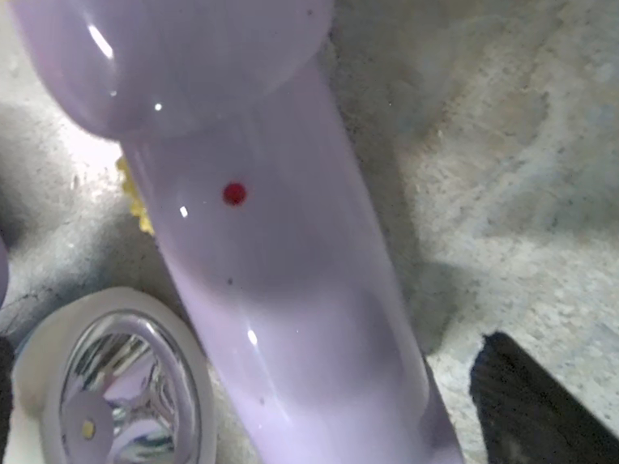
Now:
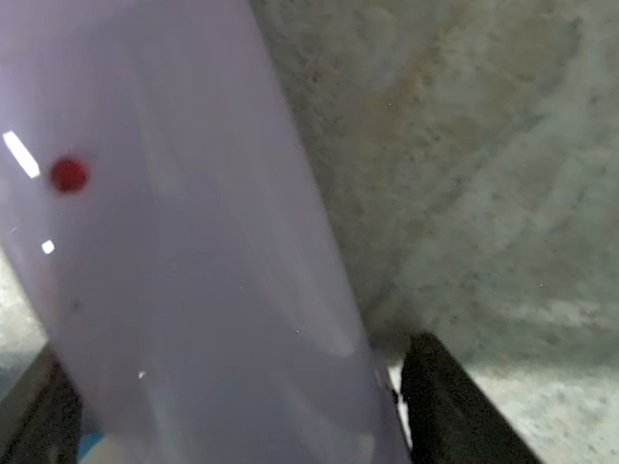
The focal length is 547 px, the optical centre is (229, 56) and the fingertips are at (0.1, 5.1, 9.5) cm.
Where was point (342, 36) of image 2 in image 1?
[375, 101]
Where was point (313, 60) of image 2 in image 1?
[354, 118]
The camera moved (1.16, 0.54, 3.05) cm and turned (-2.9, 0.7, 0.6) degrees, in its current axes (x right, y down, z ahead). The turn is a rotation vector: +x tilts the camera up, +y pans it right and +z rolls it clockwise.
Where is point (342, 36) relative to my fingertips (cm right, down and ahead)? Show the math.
Match in image 1: (375, 101)
Lens distortion: small, but non-square pixels can throw off triangulation
Depth by eye ≈ 8.1 cm
Right of the camera = (x - centre x) · depth / focal length = (342 - 229) · 8.1 / 547 = 1.7 cm
Down from the camera = (y - centre y) · depth / focal length = (36 - 56) · 8.1 / 547 = -0.3 cm
From the fingertips = (right, down, depth) - fingertips = (1.7, -0.3, 8.1) - (0.1, 5.1, 9.5) = (1.6, -5.4, -1.4) cm
If I closed now, would that point be between the fingertips? no
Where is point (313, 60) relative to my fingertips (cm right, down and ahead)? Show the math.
Match in image 1: (354, 118)
Lens distortion: small
Corrected for the turn = (354, 118) rotated by (2.9, -0.7, -0.6) degrees = (347, 89)
Disparity in x = 347 - 313 = 34 px
Pixels from centre = 347 - 229 = 118 px
Depth = (focal length · move right - pixels from centre · move ahead) / disparity = (547 · 1.16 - 118 · 3.05) / 34 = (634.52 - 359.9) / 34 = 274.62 / 34 = 8.1 cm
Right of the camera = (x - centre x) · depth / focal length = (313 - 229) · 8.1 / 547 = 1.2 cm
Down from the camera = (y - centre y) · depth / focal length = (60 - 56) · 8.1 / 547 = 0.1 cm
From the fingertips = (right, down, depth) - fingertips = (1.2, 0.1, 8.1) - (0.1, 5.1, 9.5) = (1.1, -5.0, -1.4) cm
If I closed now, would that point be between the fingertips? no
